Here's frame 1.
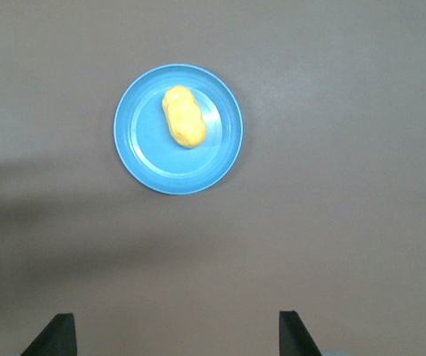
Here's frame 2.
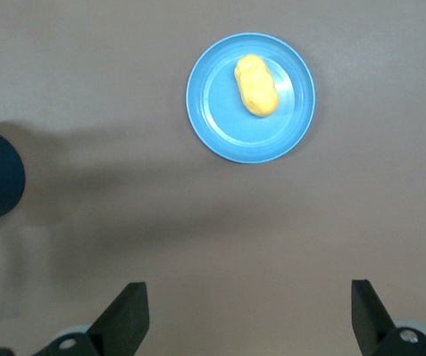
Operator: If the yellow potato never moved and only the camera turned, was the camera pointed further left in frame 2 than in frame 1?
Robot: yes
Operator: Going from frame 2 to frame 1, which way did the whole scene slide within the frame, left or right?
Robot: left
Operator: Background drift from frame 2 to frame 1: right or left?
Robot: left
